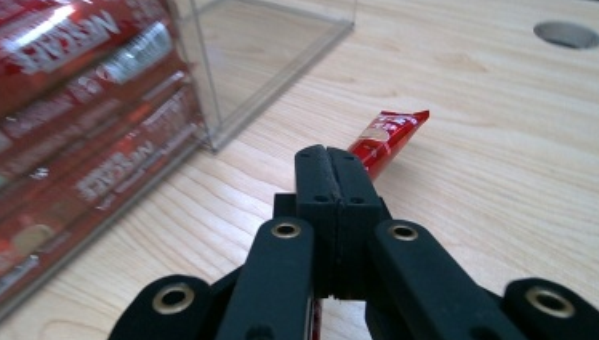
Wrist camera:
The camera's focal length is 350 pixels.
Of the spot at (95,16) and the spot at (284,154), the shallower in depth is the spot at (95,16).
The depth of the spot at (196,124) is 19.6 cm.
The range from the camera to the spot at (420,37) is 29.6 cm.
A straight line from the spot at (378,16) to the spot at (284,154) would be 19.7 cm long.
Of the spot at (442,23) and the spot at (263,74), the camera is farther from the spot at (442,23).
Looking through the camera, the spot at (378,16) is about 32.4 cm away.
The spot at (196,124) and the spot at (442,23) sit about 24.6 cm from each other.
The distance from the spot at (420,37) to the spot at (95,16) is 25.1 cm.
